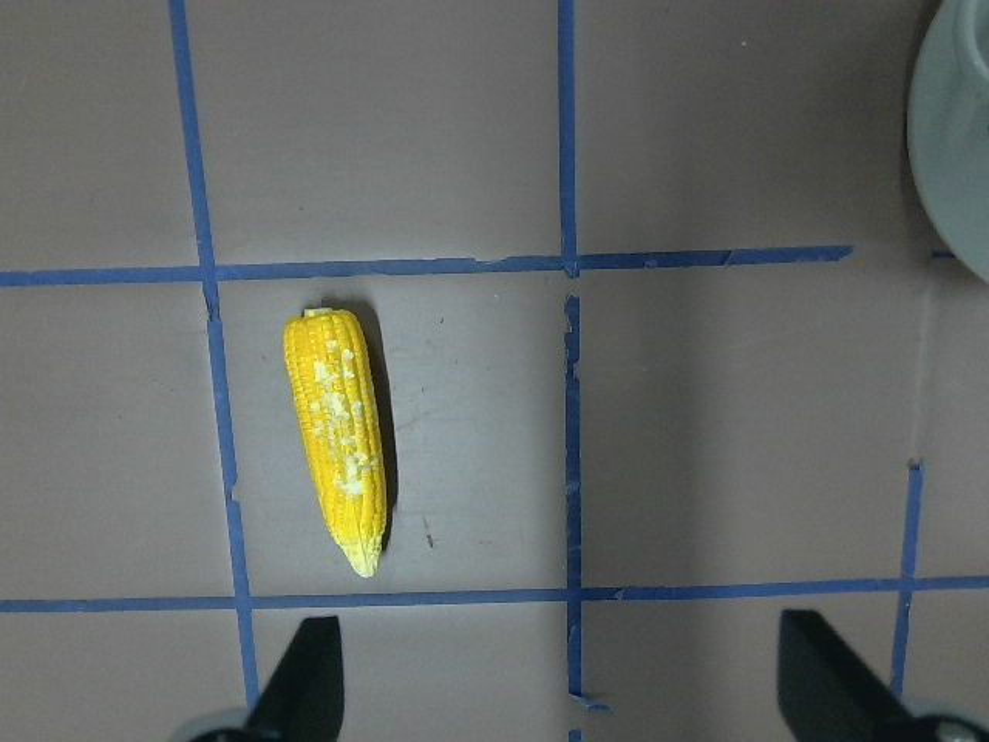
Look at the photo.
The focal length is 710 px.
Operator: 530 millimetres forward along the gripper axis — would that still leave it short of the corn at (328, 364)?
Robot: no
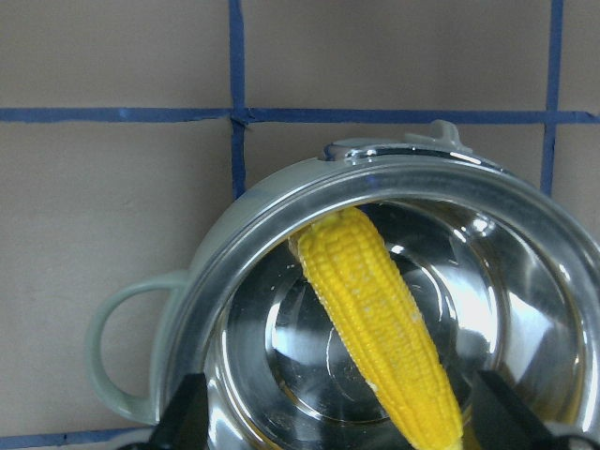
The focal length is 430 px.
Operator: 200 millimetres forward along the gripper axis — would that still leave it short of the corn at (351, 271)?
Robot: no
